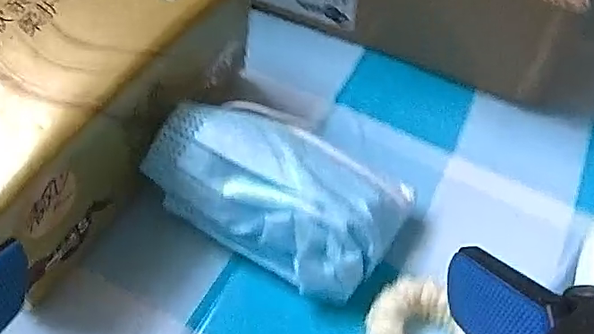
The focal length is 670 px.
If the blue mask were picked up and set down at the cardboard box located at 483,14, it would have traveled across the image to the right.
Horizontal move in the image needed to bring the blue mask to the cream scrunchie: right.
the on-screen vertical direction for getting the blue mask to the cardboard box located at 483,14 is up
